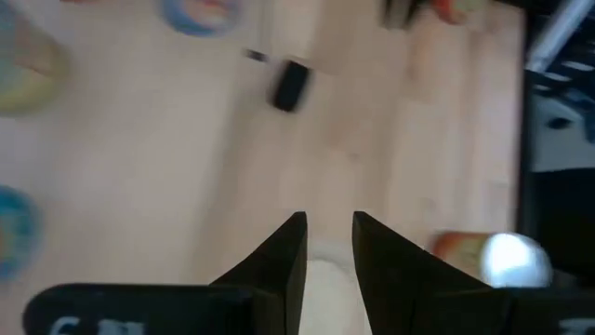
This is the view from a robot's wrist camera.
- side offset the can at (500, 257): right by 19.3 cm
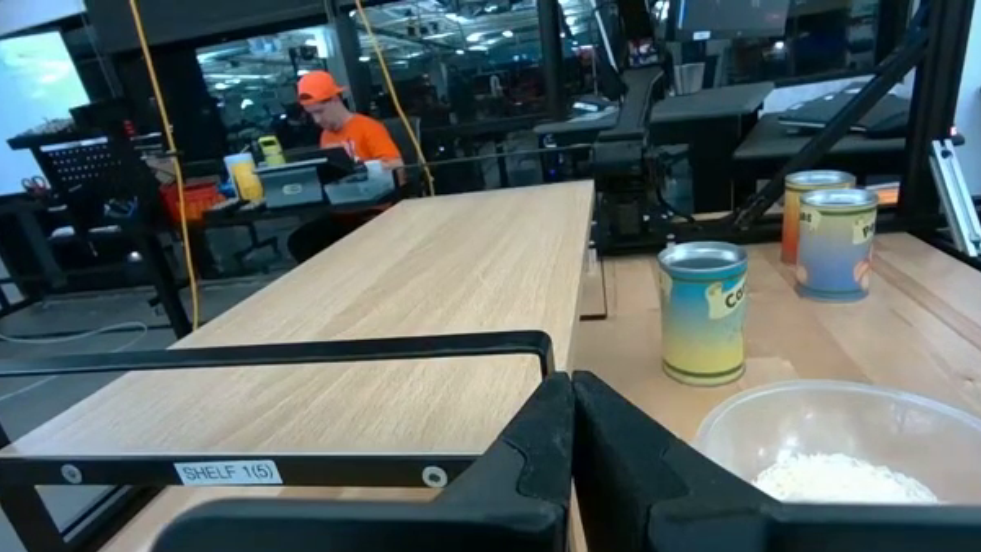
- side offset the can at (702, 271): right by 12.5 cm
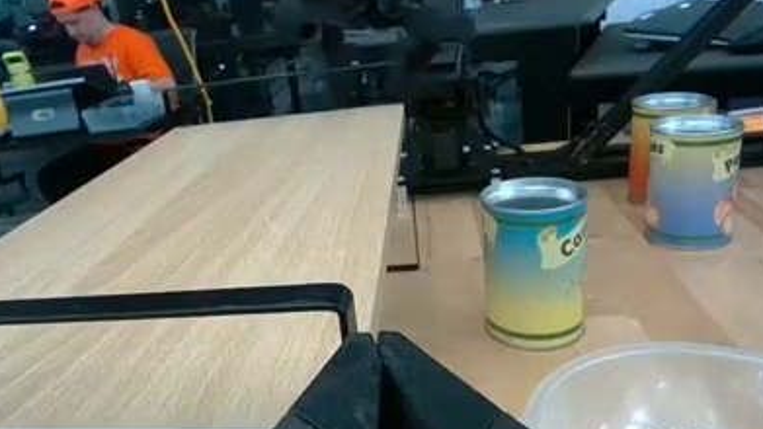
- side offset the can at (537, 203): right by 13.3 cm
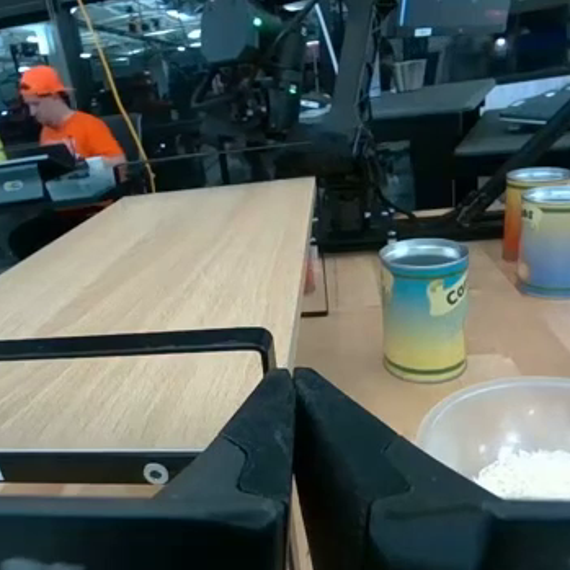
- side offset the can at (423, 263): right by 12.9 cm
